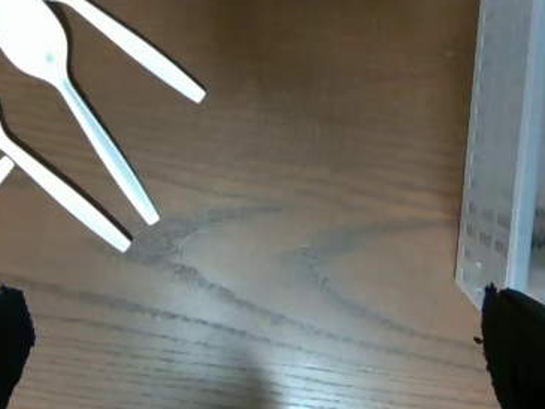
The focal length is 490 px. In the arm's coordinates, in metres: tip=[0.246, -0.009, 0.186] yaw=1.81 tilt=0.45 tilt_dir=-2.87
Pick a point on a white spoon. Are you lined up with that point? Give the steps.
White spoon: at (23, 21)
Going straight down, the gripper lands at: (254, 197)
Gap right in the picture ≈ -0.136 m
Gap up in the picture ≈ 0.103 m
Picture right, in the arm's axes = (cos(yaw), sin(yaw)) = (cos(1.81), sin(1.81)) = (-0.237, 0.972)
Picture up, in the arm's axes = (-sin(yaw), cos(yaw)) = (-0.972, -0.237)
Move = gap right * picture right + gap up * picture up = -0.136 * (-0.237, 0.972) + 0.103 * (-0.972, -0.237) = (-0.068, -0.157) m
New position = tip + move = (0.246, -0.009) + (-0.068, -0.157) = (0.178, -0.166) m
Distance to move = sqrt((-0.068)^2 + (-0.157)^2) = 0.171 m
Lined up (within 0.02 m)? 0.171 >= 0.02, so no
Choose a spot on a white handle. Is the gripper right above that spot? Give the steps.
White handle: at (105, 148)
Going straight down, the gripper lands at: (254, 197)
Gap right in the picture ≈ -0.090 m
Gap up in the picture ≈ 0.028 m
Picture right, in the arm's axes = (cos(yaw), sin(yaw)) = (cos(1.81), sin(1.81)) = (-0.237, 0.972)
Picture up, in the arm's axes = (-sin(yaw), cos(yaw)) = (-0.972, -0.237)
Move = gap right * picture right + gap up * picture up = -0.090 * (-0.237, 0.972) + 0.028 * (-0.972, -0.237) = (-0.006, -0.094) m
New position = tip + move = (0.246, -0.009) + (-0.006, -0.094) = (0.240, -0.103) m
Distance to move = sqrt((-0.006)^2 + (-0.094)^2) = 0.094 m
Lined up (within 0.02 m)? 0.094 >= 0.02, so no
